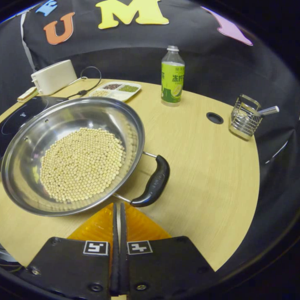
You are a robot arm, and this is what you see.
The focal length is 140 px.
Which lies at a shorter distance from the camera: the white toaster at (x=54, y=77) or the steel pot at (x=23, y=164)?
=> steel pot
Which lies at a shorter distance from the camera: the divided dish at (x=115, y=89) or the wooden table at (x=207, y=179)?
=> wooden table
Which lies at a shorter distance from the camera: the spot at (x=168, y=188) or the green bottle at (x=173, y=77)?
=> spot at (x=168, y=188)
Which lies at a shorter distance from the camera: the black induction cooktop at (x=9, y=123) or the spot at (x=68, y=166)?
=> spot at (x=68, y=166)
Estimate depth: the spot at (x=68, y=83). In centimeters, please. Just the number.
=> 51.9
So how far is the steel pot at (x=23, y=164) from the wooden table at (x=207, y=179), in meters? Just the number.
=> 0.367
